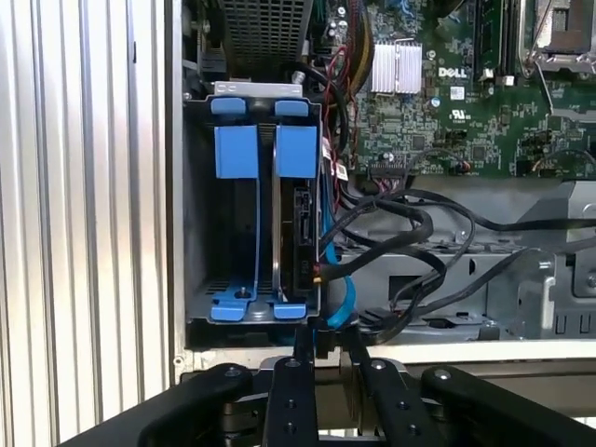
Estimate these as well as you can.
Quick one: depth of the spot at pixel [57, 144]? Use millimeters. 321
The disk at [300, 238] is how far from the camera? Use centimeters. 19.6
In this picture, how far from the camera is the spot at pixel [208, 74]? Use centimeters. 19.9
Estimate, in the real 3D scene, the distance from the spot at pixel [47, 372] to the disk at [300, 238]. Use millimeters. 292
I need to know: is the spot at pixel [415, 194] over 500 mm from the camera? no
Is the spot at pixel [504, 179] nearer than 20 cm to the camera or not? no
